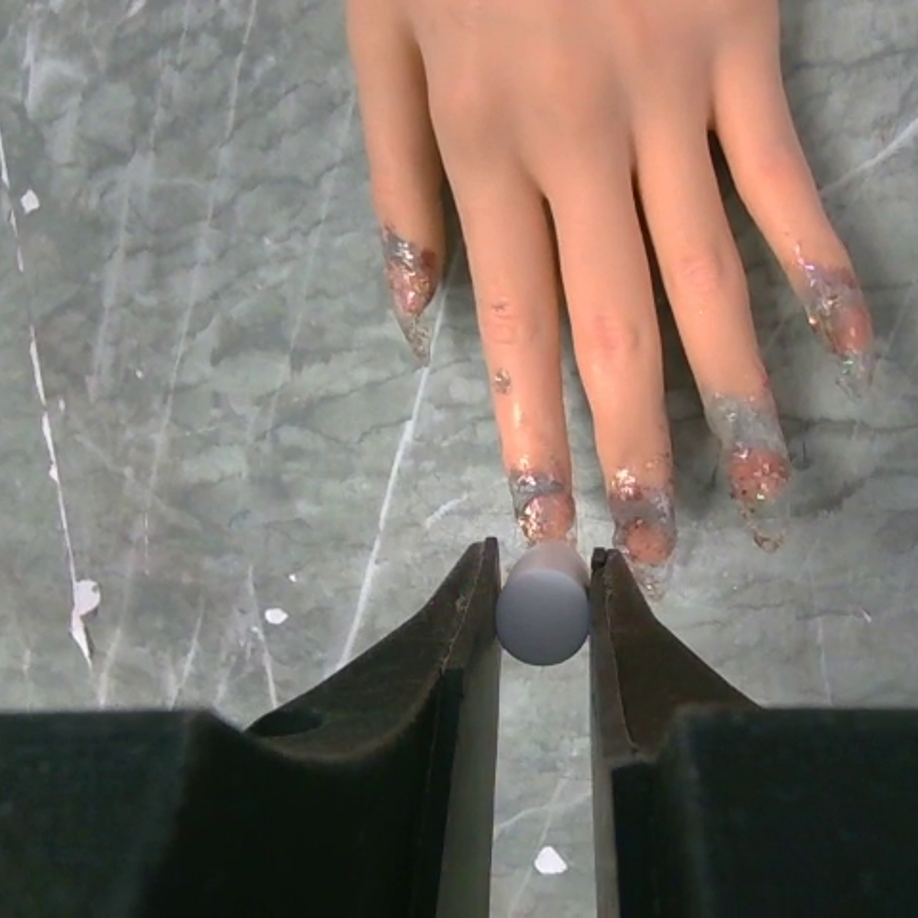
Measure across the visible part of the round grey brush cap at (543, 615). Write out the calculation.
Real span ≈ 1.9 cm
Opposite edges: (543, 544), (543, 664)
Span in pixels = 664 - 544 = 120 px
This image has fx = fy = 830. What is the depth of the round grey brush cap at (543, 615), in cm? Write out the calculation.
Depth = focal length · real span / span in pixels = 830 · 1.9 / 120 = 13.1 cm
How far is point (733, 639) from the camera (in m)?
0.20
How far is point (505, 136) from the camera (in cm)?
15.7
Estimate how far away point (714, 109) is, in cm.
15.6
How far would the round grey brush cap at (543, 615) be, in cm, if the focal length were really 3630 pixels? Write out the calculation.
Depth = focal length · real span / span in pixels = 3630 · 1.9 / 120 = 57.5 cm
